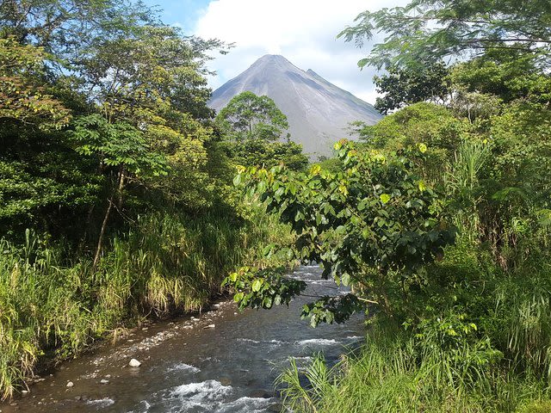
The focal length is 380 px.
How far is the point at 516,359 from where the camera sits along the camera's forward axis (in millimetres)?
3412

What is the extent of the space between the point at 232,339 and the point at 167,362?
128 cm

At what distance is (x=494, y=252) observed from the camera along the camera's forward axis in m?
4.93

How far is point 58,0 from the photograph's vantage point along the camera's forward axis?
8.58 metres

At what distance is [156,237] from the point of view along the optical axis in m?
7.77

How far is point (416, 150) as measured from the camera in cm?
432

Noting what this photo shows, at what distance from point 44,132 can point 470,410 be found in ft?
22.6

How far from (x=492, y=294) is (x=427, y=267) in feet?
2.45

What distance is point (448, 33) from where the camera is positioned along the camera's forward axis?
3837 millimetres

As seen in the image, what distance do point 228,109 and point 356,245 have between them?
3003 cm

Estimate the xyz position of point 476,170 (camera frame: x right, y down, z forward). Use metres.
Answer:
(2.90, -0.52, 5.43)

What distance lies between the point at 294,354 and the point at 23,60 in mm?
6170

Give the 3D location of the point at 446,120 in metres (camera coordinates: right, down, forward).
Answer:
(4.34, -2.17, 9.56)

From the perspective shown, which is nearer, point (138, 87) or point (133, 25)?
point (138, 87)

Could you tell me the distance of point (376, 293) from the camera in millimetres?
4174

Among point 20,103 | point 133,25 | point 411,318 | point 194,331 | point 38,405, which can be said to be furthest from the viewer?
point 133,25

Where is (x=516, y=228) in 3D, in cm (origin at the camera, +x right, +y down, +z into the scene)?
(303, 28, 473)

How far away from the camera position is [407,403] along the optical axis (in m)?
3.14

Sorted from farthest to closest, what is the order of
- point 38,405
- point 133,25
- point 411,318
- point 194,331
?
point 133,25 → point 194,331 → point 38,405 → point 411,318

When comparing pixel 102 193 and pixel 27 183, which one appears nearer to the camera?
pixel 27 183

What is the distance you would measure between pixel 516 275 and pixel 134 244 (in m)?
6.35

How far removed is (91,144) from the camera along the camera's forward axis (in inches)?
257

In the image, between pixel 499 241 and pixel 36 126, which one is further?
pixel 36 126
